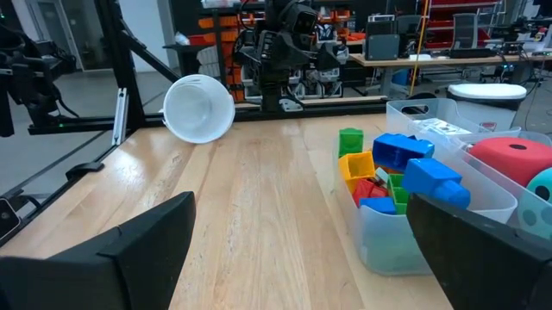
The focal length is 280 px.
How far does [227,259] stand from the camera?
0.937 ft

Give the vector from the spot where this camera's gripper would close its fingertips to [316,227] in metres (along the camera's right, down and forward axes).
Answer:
(0.034, 0.065, 0.216)

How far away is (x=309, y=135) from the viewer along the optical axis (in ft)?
1.869

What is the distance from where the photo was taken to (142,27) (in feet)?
12.379

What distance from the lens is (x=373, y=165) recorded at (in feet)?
1.203

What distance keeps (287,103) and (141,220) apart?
645 millimetres

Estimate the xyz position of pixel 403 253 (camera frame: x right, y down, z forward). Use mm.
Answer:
(115, 90, 257)

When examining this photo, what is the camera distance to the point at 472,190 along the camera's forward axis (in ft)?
0.999

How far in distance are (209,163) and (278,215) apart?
18.5 centimetres

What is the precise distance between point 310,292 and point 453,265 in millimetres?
190

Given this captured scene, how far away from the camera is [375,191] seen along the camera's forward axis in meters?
0.309

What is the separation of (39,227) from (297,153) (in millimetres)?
375

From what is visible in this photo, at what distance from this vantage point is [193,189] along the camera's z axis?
0.403 m

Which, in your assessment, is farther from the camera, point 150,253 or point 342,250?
point 342,250

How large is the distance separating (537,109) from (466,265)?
4371mm

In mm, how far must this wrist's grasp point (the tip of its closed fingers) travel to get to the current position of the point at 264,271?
188

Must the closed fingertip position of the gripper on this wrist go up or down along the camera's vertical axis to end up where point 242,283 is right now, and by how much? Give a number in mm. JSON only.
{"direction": "down", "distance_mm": 101}

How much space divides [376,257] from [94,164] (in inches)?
18.32

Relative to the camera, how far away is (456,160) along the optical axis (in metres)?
0.335

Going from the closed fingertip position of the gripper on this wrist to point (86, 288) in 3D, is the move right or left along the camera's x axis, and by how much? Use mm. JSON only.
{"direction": "left", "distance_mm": 47}

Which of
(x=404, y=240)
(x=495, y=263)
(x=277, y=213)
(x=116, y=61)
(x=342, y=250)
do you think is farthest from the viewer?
(x=116, y=61)

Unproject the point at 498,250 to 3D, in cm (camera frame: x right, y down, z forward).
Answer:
(5.4, 2.3, 6.8)

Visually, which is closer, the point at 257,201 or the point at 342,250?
the point at 342,250

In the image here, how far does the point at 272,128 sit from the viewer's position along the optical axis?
1.991 feet

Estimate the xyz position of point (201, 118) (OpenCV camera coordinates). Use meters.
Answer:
(-0.172, -0.084, 0.622)

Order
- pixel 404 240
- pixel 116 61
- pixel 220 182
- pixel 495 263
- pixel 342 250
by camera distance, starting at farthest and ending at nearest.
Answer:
1. pixel 116 61
2. pixel 220 182
3. pixel 342 250
4. pixel 404 240
5. pixel 495 263

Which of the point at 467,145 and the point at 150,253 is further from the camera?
the point at 467,145
